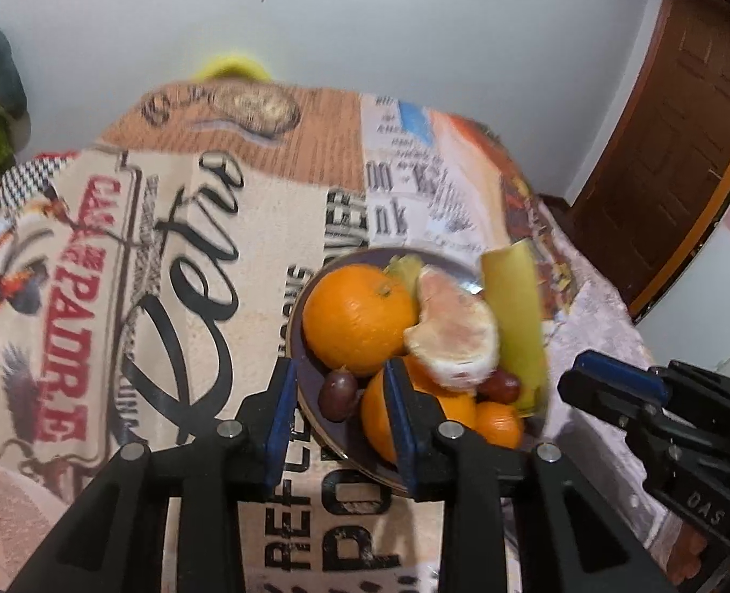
The grape located at [338, 395] to the point at [540, 248], how far? Tell me briefly.
Approximately 32.9 cm.
What's the camera depth reading for the grape located at [338, 395]? Tell me briefly.
Somewhere near 16.7 cm.
Give me the range from the camera to the point at [292, 270]. Tell me briefly.
24.9 cm, roughly.
Which of these is closer to the viewer: the point at [468, 125] or the point at [253, 236]? Tell me briefly.
It looks like the point at [253, 236] is nearer.
Based on this photo, what's the distance between the point at [468, 125] and the point at [292, 270]? Tell me briefly.
Around 45.1 cm.
depth of the point at [359, 484]
Tell me briefly.
About 16.0 cm.
